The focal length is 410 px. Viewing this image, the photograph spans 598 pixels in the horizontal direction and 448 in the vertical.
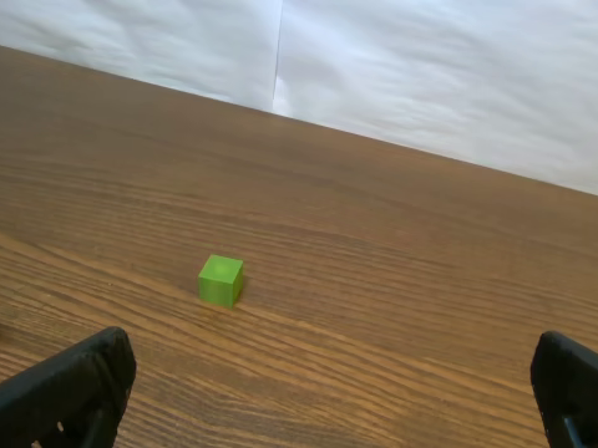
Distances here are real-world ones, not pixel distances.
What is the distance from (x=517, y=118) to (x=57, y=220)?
1.844 ft

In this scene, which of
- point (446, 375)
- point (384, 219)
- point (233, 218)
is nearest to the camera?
point (446, 375)

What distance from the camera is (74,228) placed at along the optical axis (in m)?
0.371

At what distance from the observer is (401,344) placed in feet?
0.997

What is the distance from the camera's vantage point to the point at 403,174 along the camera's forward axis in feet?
1.752

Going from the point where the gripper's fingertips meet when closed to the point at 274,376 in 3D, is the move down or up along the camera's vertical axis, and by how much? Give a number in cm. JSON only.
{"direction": "down", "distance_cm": 6.9}

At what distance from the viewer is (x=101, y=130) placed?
20.78 inches

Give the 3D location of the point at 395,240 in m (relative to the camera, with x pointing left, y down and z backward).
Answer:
(-0.100, 0.017, -0.413)

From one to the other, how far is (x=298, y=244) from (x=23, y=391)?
321 mm

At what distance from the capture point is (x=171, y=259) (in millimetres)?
354

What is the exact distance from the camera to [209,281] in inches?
12.22

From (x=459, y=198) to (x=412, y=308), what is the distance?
220mm

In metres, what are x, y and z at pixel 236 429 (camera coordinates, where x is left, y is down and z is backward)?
(0.036, 0.120, -0.239)

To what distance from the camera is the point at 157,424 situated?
0.779 ft

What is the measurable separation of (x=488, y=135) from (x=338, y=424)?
1.569ft

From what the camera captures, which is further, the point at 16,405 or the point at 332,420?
the point at 332,420

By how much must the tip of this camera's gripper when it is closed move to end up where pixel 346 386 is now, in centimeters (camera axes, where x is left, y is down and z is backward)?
(-2.4, 7.7, -17.1)

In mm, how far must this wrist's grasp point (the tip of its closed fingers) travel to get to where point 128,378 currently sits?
49

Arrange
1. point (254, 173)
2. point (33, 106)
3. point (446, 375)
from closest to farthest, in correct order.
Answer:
point (446, 375)
point (254, 173)
point (33, 106)

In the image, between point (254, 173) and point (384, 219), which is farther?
point (254, 173)

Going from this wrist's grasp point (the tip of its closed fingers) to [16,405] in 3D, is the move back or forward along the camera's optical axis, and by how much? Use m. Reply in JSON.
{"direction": "back", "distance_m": 0.030}

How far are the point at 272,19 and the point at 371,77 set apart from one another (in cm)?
16.1

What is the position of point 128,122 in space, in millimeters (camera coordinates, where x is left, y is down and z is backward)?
(223, -134, -557)

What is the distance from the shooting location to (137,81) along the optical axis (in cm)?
67.7

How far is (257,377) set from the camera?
26.8 cm

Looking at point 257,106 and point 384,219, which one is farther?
point 257,106

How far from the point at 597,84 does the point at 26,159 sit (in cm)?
67.9
